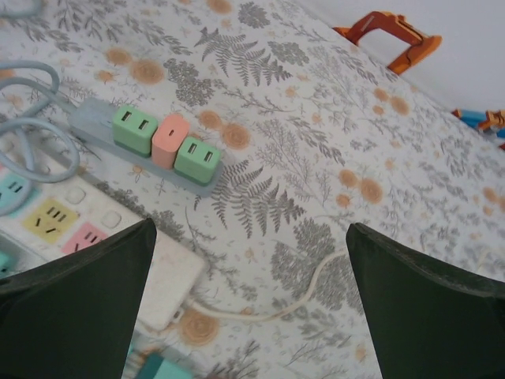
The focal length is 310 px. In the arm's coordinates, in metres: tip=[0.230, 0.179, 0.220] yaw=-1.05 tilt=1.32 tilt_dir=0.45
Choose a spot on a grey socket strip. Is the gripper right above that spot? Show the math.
Grey socket strip: at (90, 122)
Going straight down, the gripper lands at: (198, 282)
Error right in the image ≈ -0.132 m
Error up in the image ≈ 0.158 m
Image right, in the arm's axes = (cos(yaw), sin(yaw)) = (cos(-1.05), sin(-1.05)) = (0.498, -0.867)
Image up, in the arm's axes = (-sin(yaw), cos(yaw)) = (0.867, 0.498)
Move = error right · image right + error up · image up = -0.132 · (0.498, -0.867) + 0.158 · (0.867, 0.498) = (0.071, 0.193) m
Goal = tip + move = (0.230, 0.179) + (0.071, 0.193) = (0.301, 0.372) m
Length of the move = √(0.071² + 0.193²) = 0.206 m
Lined up (within 0.02 m)? 0.206 ≥ 0.02, so no
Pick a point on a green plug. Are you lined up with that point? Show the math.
Green plug: at (134, 128)
Going straight down, the gripper lands at: (198, 282)
Error right in the image ≈ -0.081 m
Error up in the image ≈ 0.134 m
Image right, in the arm's axes = (cos(yaw), sin(yaw)) = (cos(-1.05), sin(-1.05)) = (0.498, -0.867)
Image up, in the arm's axes = (-sin(yaw), cos(yaw)) = (0.867, 0.498)
Move = error right · image right + error up · image up = -0.081 · (0.498, -0.867) + 0.134 · (0.867, 0.498) = (0.076, 0.137) m
Goal = tip + move = (0.230, 0.179) + (0.076, 0.137) = (0.306, 0.316) m
Length of the move = √(0.076² + 0.137²) = 0.157 m
Lined up (within 0.02 m)? 0.157 ≥ 0.02, so no
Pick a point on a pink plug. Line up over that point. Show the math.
Pink plug: at (172, 130)
Going straight down, the gripper lands at: (198, 282)
Error right in the image ≈ -0.046 m
Error up in the image ≈ 0.141 m
Image right, in the arm's axes = (cos(yaw), sin(yaw)) = (cos(-1.05), sin(-1.05)) = (0.498, -0.867)
Image up, in the arm's axes = (-sin(yaw), cos(yaw)) = (0.867, 0.498)
Move = error right · image right + error up · image up = -0.046 · (0.498, -0.867) + 0.141 · (0.867, 0.498) = (0.099, 0.110) m
Goal = tip + move = (0.230, 0.179) + (0.099, 0.110) = (0.329, 0.289) m
Length of the move = √(0.099² + 0.110²) = 0.148 m
Already lined up (within 0.02 m)? 0.148 ≥ 0.02, so no
